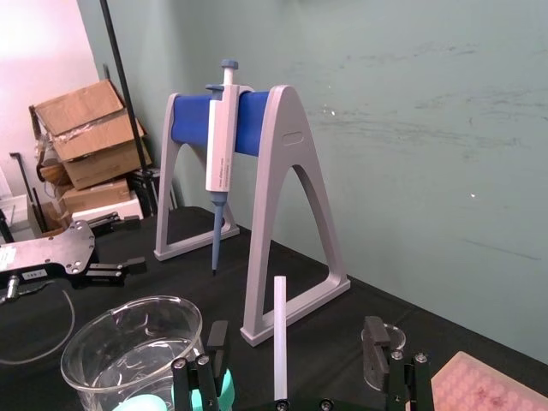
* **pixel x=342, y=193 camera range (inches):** 32.2
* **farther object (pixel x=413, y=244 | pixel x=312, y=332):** pixel x=413, y=244
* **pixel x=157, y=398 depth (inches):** 7.3
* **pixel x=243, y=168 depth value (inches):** 45.4
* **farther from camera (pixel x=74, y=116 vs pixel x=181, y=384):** pixel x=74, y=116
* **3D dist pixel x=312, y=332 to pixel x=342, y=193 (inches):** 18.8
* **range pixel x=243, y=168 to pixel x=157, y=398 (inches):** 39.4
